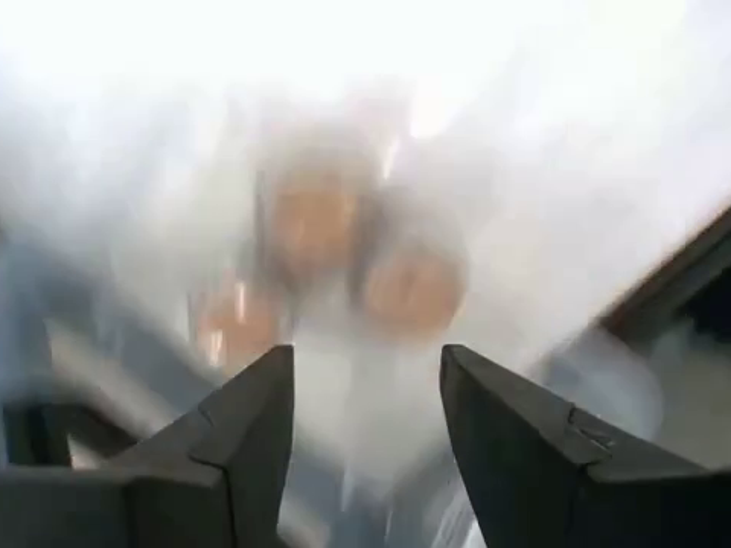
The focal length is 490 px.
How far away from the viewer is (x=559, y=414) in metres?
0.074

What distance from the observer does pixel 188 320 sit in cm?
23.8

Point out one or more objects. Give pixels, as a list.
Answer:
- clear bin (14, 305)

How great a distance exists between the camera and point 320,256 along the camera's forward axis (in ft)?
0.733

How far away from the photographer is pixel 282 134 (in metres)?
0.205

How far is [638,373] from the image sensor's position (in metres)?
0.235

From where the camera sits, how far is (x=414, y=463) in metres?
0.265

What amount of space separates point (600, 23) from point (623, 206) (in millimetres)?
72

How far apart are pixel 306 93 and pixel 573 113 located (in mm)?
106

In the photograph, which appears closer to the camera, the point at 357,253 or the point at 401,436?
the point at 357,253

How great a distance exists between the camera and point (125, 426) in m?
0.245

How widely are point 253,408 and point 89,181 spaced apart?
0.188m

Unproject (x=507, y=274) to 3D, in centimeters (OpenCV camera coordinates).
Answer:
(6.3, 0.0, 22.6)

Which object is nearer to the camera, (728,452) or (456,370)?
(456,370)

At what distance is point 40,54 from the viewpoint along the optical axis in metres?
0.194

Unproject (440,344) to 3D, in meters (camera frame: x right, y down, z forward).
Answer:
(0.035, 0.034, 0.239)

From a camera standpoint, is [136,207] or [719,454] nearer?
[136,207]

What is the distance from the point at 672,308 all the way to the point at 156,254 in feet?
0.769
